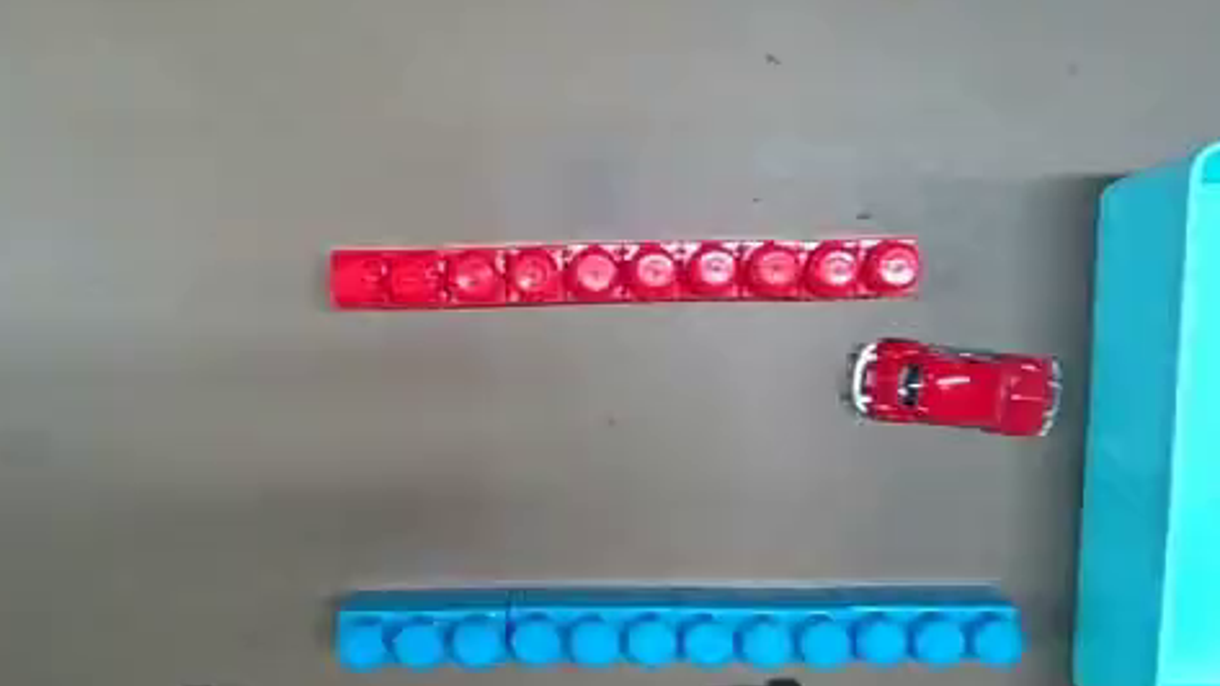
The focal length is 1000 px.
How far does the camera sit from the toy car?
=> 21.5 in
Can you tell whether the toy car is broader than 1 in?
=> yes
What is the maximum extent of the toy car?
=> 4.4 in
